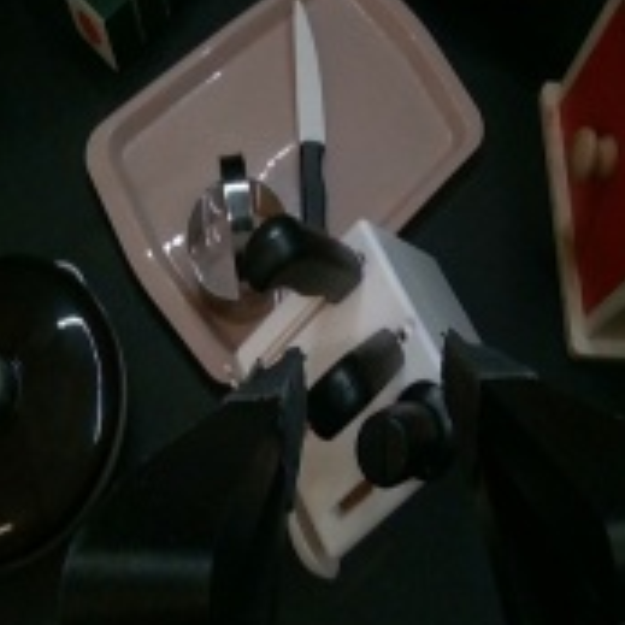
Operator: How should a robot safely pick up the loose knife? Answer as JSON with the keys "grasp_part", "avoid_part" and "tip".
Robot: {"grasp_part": "black handle", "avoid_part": "pale blade", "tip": "Grip the handle firmly, lift it clear of the nearby items, and keep the blade pointed away from people."}
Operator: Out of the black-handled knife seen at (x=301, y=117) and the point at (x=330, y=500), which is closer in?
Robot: point at (x=330, y=500)
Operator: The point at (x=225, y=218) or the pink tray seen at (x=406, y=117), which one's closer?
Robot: point at (x=225, y=218)
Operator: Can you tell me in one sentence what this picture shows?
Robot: A dim view from above, between two dark gripper jaws, shows a white block holding black-handled utensils beside a pinkish tray with a knife and a shiny metal item on it, with a glossy dark round object to the left and a red, wood-edged object to the right, all on a dark surface.
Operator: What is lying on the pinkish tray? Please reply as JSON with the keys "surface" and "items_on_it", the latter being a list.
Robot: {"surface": "pinkish tray", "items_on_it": ["knife with a pale blade and black handle", "shiny round metal object with a black-tipped handle"]}
